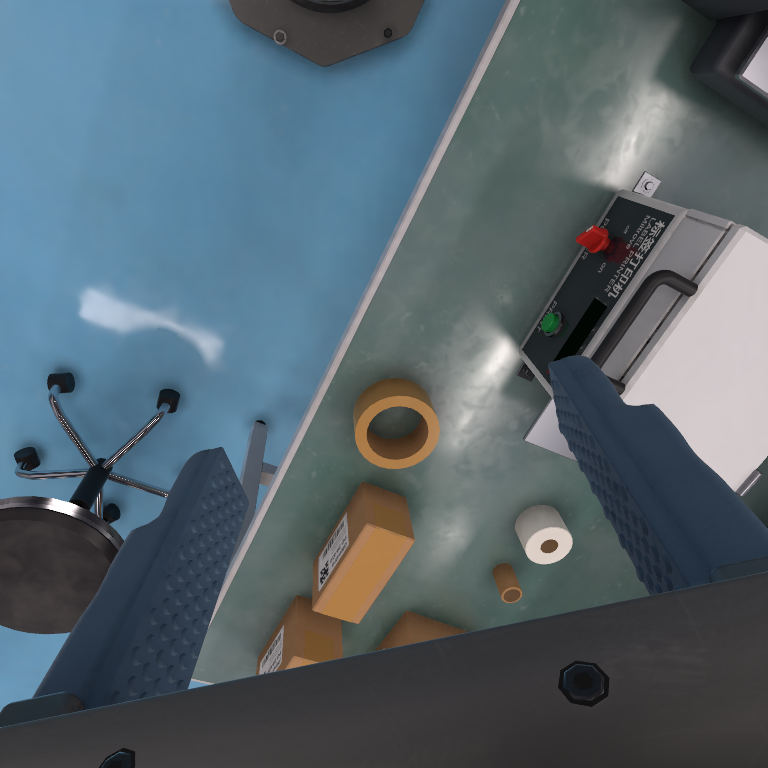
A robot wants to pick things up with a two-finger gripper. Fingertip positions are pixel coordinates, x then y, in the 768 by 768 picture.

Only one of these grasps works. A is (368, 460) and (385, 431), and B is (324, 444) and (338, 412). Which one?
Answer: A

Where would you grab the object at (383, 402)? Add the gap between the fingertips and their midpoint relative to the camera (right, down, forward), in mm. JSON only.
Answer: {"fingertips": [[342, 431], [384, 429]], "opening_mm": 54, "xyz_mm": [-26, 59, 732]}

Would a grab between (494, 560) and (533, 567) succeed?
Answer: No

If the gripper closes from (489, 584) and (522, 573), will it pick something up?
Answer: Yes

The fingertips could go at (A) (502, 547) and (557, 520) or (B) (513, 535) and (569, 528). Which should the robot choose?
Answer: B

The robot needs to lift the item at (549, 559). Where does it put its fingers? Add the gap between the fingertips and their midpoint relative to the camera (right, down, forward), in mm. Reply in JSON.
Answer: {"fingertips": [[513, 543], [570, 518]], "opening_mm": 89, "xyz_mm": [227, 212, 834]}

